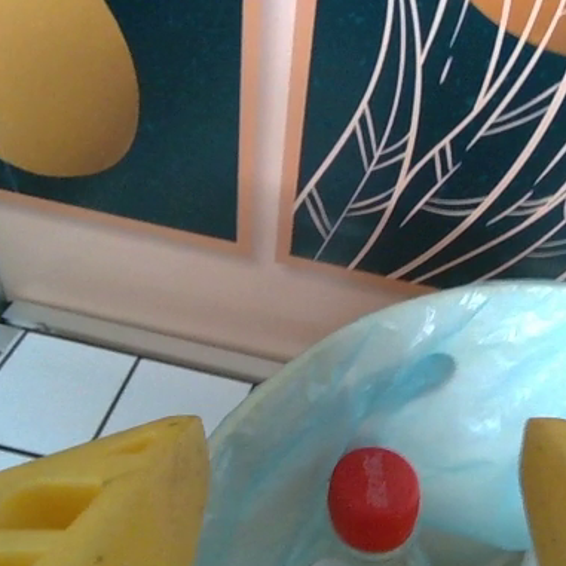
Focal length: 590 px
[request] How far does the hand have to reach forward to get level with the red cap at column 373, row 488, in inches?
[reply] 2.6 in
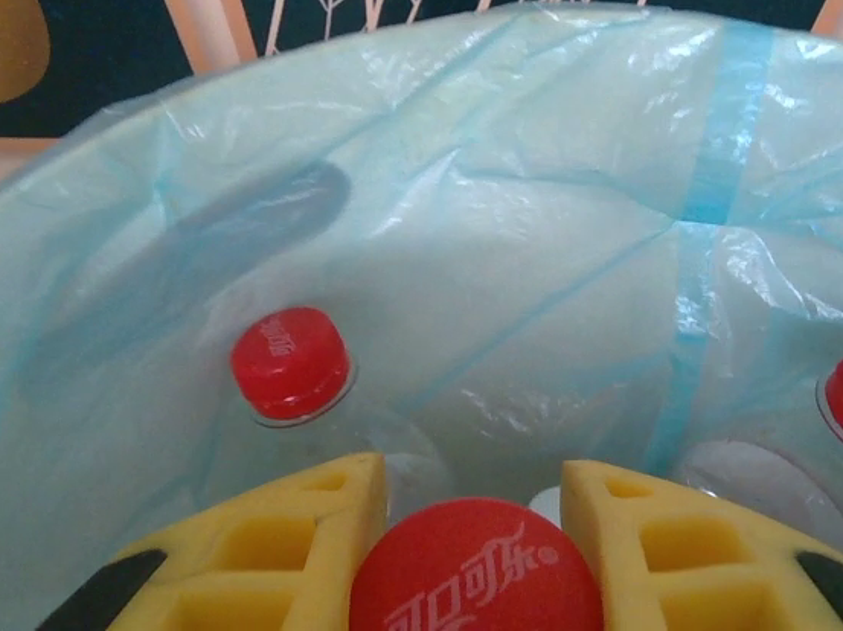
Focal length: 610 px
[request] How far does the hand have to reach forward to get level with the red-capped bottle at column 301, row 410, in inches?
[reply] 2.4 in
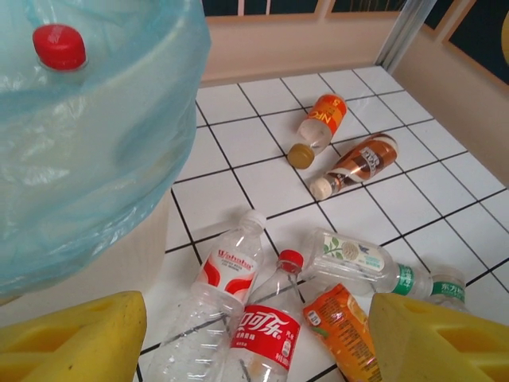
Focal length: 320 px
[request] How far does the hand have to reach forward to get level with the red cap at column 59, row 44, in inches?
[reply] 6.2 in
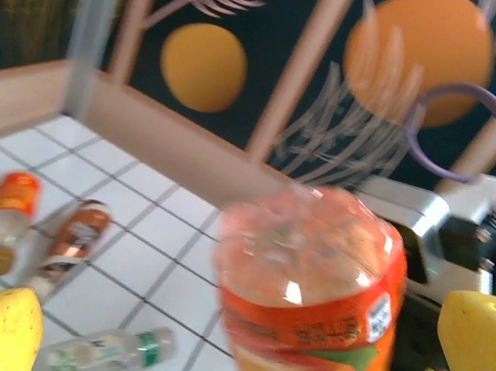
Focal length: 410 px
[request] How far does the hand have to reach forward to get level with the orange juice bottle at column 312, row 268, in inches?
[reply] 0.8 in
